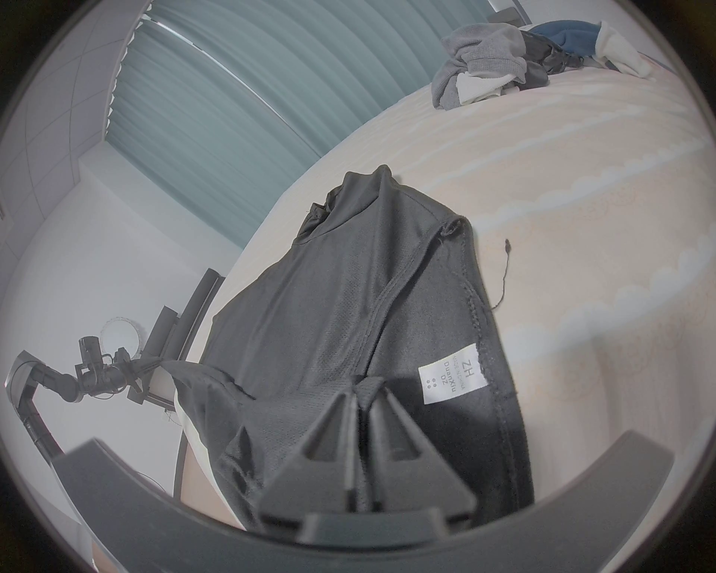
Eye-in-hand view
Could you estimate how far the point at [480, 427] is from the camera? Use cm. 5.7 centimeters.
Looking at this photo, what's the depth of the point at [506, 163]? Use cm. 11.6 centimeters.
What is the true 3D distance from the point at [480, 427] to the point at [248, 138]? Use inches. 77.6 inches.
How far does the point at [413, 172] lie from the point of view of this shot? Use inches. 7.9 inches.
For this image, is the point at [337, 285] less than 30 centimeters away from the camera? Yep.
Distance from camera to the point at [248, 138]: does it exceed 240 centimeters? Nope.
